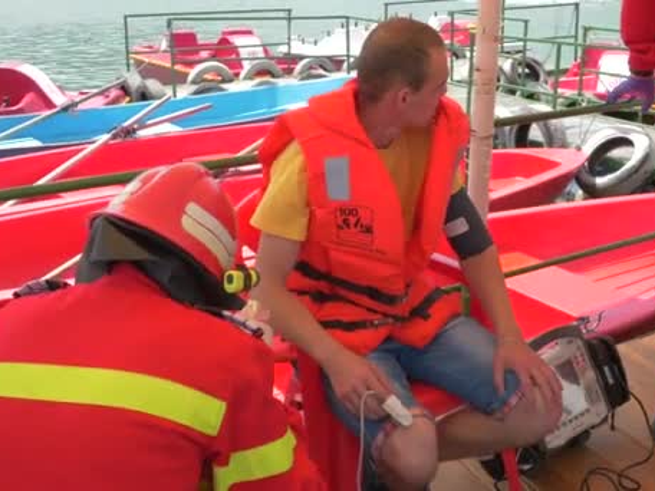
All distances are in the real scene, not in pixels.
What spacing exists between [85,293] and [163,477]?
0.29 meters

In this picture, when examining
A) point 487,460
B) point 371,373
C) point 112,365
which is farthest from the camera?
point 487,460

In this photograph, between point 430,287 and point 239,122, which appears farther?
point 239,122

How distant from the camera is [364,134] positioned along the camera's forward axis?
74.0 inches

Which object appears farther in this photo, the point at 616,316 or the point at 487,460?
the point at 616,316

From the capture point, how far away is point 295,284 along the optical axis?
6.59 feet

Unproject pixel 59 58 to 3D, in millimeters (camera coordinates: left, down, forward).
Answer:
(6500, -4552, 21263)

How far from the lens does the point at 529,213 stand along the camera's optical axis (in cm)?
452

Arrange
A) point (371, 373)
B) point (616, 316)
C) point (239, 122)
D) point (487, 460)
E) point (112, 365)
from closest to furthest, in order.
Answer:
point (112, 365) < point (371, 373) < point (487, 460) < point (616, 316) < point (239, 122)

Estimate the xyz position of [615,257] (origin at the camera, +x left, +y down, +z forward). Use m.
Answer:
(-1.58, 0.07, 4.70)

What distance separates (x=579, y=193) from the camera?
6.82 m

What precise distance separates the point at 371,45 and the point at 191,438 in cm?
96

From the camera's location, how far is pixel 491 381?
6.46 ft

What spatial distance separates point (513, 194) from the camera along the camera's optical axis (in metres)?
5.25

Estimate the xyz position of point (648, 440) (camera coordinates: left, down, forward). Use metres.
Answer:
(-0.91, 0.55, 2.42)

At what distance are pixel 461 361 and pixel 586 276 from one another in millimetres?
2666

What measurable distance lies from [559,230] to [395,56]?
3.00 meters

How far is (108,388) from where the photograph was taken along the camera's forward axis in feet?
3.86

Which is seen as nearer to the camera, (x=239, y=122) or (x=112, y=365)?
(x=112, y=365)

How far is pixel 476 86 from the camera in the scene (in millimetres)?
2357

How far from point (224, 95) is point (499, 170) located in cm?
354

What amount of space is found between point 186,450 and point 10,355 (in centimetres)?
28

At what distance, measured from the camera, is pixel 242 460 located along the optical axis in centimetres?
135
